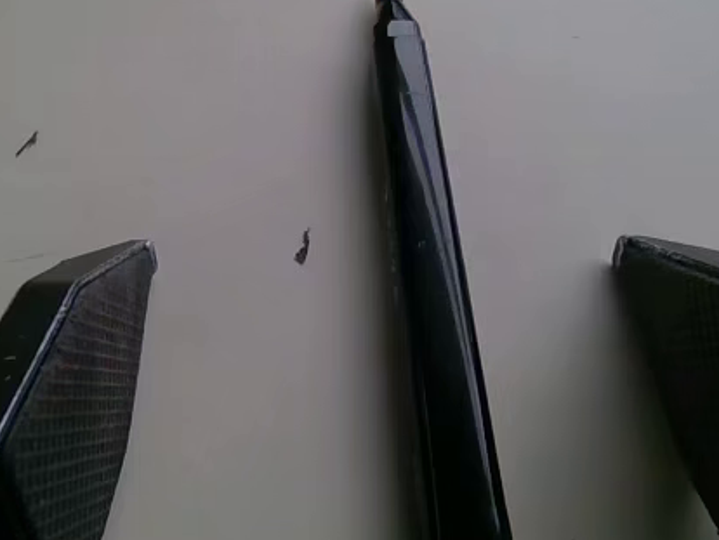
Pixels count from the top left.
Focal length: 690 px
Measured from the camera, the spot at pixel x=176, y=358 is 97 millimetres away.
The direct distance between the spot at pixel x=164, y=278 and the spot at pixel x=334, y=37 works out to 57 millimetres.
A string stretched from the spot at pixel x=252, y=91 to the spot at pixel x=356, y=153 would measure 23 millimetres.
